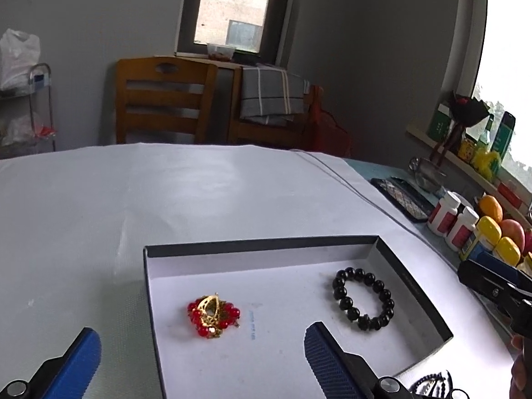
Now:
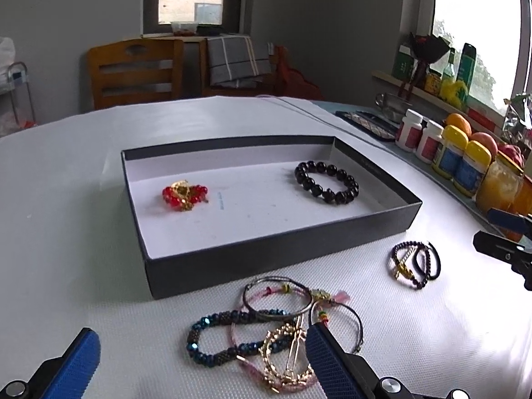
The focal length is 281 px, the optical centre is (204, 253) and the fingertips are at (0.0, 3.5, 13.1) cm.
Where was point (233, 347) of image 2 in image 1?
out of view
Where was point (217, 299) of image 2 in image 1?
out of view
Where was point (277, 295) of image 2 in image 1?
out of view
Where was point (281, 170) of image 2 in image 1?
[318, 277]
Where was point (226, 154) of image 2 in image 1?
[261, 256]
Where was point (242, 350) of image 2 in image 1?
out of view
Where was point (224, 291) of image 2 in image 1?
out of view
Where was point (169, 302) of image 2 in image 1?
out of view
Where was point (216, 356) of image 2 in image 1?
out of view
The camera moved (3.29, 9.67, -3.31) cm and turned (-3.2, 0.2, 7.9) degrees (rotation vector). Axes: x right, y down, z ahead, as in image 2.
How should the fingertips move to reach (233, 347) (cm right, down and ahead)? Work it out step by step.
Match in image 1: out of view, so can't triangulate
Depth by eye ≈ 16.3 cm
Right of the camera ≈ 1.8 cm
Down from the camera ≈ 5.7 cm
Offset = (right, down, depth) - fingertips = (1.8, 5.7, 16.3) - (0.0, 3.5, 13.1) = (1.8, 2.2, 3.2) cm
Between the fingers? no
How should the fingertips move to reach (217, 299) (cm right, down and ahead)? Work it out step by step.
Match in image 1: out of view, so can't triangulate
Depth by eye ≈ 19.7 cm
Right of the camera = (x - centre x) · depth / focal length = (217 - 204) · 19.7 / 281 = 0.9 cm
Down from the camera = (y - centre y) · depth / focal length = (299 - 253) · 19.7 / 281 = 3.2 cm
Offset = (right, down, depth) - fingertips = (0.9, 3.2, 19.7) - (0.0, 3.5, 13.1) = (0.9, -0.3, 6.6) cm
Between the fingers? no
